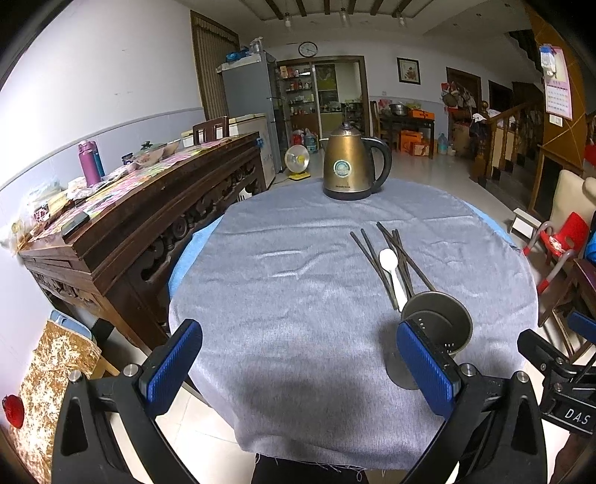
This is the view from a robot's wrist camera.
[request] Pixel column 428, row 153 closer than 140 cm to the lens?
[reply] no
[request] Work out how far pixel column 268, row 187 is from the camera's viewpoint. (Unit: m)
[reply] approximately 2.610 m
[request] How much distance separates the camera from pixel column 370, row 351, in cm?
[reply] approximately 28.2 cm
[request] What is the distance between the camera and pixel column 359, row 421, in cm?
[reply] approximately 20.6 cm
